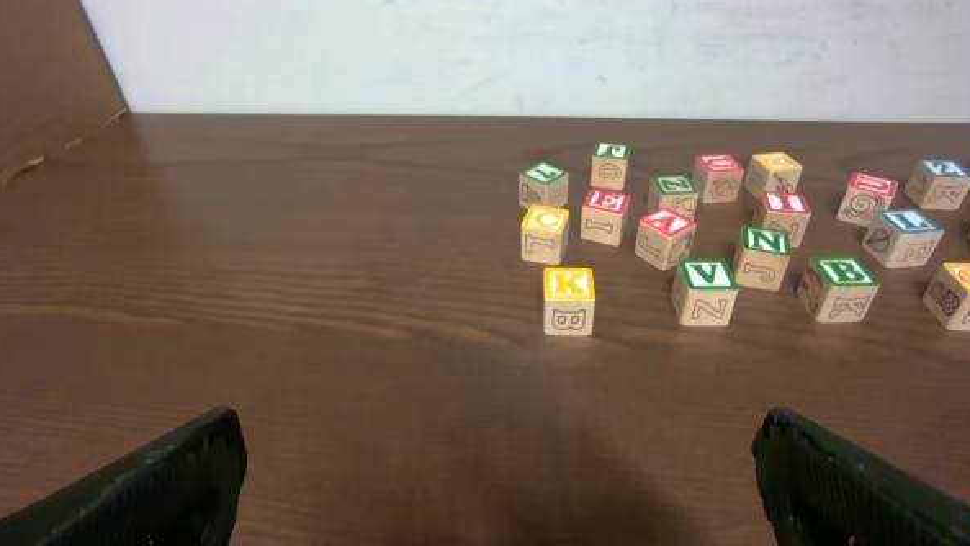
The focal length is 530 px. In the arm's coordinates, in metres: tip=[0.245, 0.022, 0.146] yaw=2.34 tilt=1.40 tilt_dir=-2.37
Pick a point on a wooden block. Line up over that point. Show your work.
Wooden block: at (568, 283)
Where the gripper would land: below the picture
Offset right in the picture ≈ 0.044 m
Offset up in the picture ≈ 0.194 m
Picture right, in the arm's axes = (cos(yaw), sin(yaw)) = (cos(2.34), sin(2.34)) = (-0.696, 0.718)
Picture up, in the arm's axes = (-sin(yaw), cos(yaw)) = (-0.718, -0.696)
Move = offset right × picture right + offset up × picture up = 0.044 × (-0.696, 0.718) + 0.194 × (-0.718, -0.696) = (-0.170, -0.103) m
Goal = tip + move = (0.245, 0.022) + (-0.170, -0.103) = (0.075, -0.081) m
Distance to move = √((-0.170)² + (-0.103)²) = 0.199 m
Lined up before moving (within 0.02 m)? 0.199 ≥ 0.02, so no
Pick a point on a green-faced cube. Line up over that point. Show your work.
Green-faced cube: at (543, 179)
Where the gripper would land: below the picture
Offset right in the picture ≈ 0.037 m
Offset up in the picture ≈ 0.323 m
Picture right, in the arm's axes = (cos(yaw), sin(yaw)) = (cos(2.34), sin(2.34)) = (-0.696, 0.718)
Picture up, in the arm's axes = (-sin(yaw), cos(yaw)) = (-0.718, -0.696)
Move = offset right × picture right + offset up × picture up = 0.037 × (-0.696, 0.718) + 0.323 × (-0.718, -0.696) = (-0.258, -0.198) m
Goal = tip + move = (0.245, 0.022) + (-0.258, -0.198) = (-0.013, -0.176) m
Distance to move = √((-0.258)² + (-0.198)²) = 0.325 m
Lined up before moving (within 0.02 m)? 0.325 ≥ 0.02, so no
